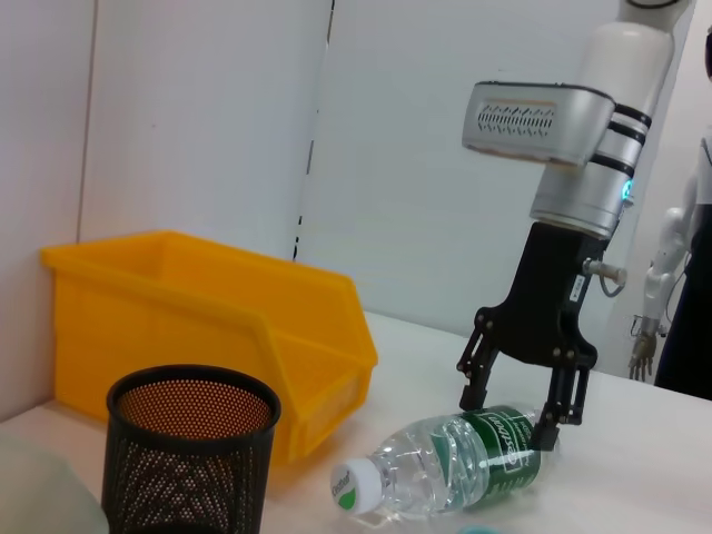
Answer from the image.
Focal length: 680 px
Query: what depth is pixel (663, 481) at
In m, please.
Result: I'd say 0.551 m.
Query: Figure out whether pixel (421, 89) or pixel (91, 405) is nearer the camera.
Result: Pixel (91, 405) is closer to the camera.
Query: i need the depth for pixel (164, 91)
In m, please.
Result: It's 0.566 m away.
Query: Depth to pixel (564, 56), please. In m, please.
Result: Estimated at 0.759 m.
